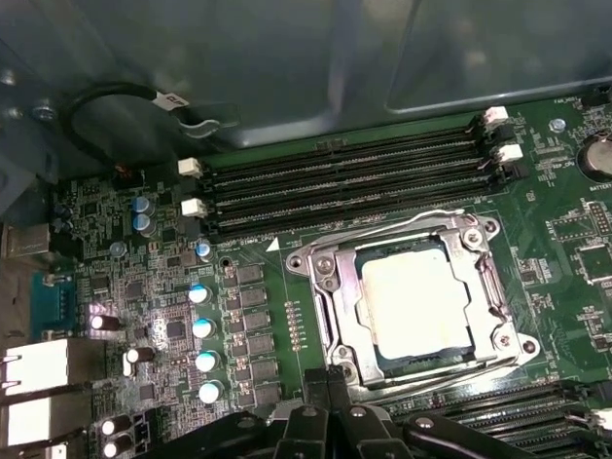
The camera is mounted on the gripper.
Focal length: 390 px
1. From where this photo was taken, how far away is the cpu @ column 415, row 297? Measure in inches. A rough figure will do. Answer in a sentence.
Seen from the camera, the cpu @ column 415, row 297 lies at a depth of 7 in.
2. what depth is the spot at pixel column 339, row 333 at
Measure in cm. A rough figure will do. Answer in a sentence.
Looking through the camera, the spot at pixel column 339, row 333 is about 17 cm away.
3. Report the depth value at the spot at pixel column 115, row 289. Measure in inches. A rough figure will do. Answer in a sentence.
From where the picture was taken, the spot at pixel column 115, row 289 is about 7 in away.
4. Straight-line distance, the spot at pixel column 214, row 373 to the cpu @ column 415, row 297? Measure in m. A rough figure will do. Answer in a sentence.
The distance of the spot at pixel column 214, row 373 from the cpu @ column 415, row 297 is about 0.09 m.
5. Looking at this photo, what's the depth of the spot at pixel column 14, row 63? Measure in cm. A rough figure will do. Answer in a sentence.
The distance between the lens and the spot at pixel column 14, row 63 is 12 cm.
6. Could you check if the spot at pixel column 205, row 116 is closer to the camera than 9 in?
Yes
